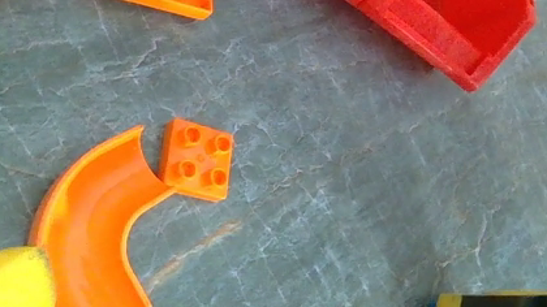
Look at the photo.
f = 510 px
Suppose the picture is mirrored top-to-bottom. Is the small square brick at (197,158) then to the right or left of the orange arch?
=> Right
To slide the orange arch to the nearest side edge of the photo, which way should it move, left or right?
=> Left
